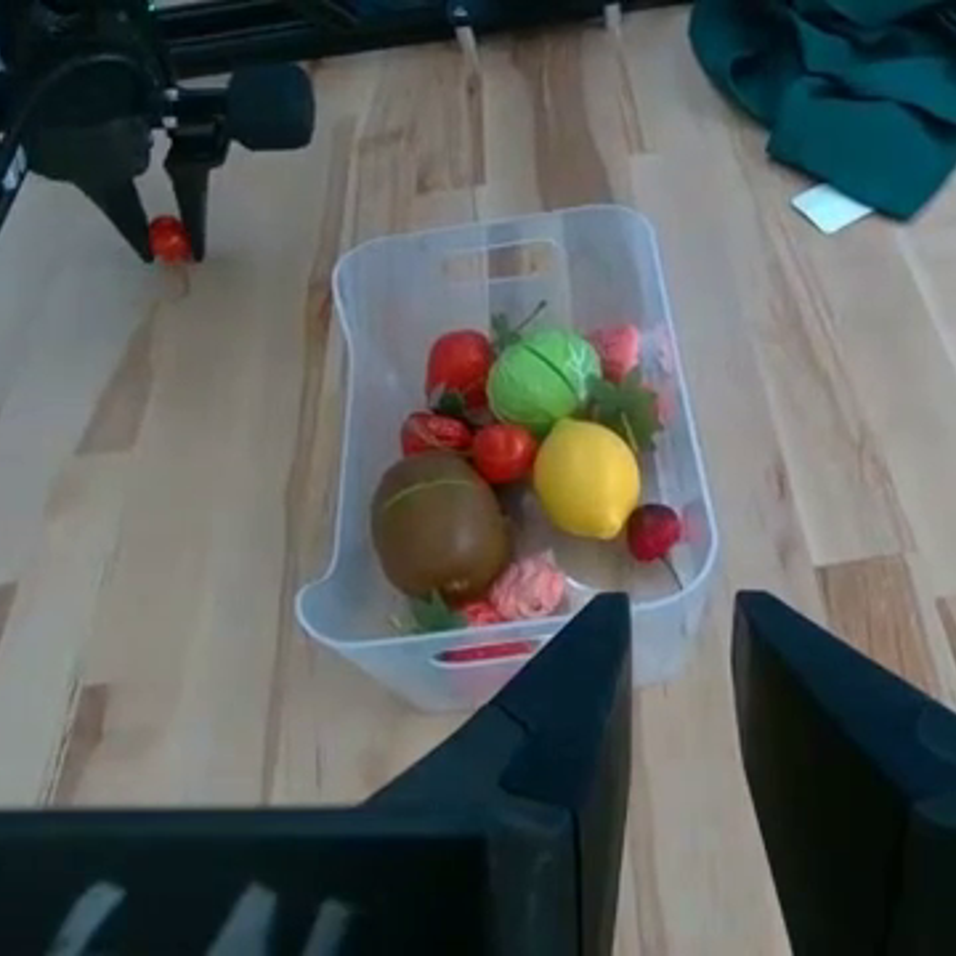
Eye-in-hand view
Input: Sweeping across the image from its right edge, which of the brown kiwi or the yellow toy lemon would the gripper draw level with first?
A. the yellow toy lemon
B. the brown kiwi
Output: A
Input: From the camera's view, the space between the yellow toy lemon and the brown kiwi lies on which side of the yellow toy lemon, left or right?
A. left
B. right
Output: A
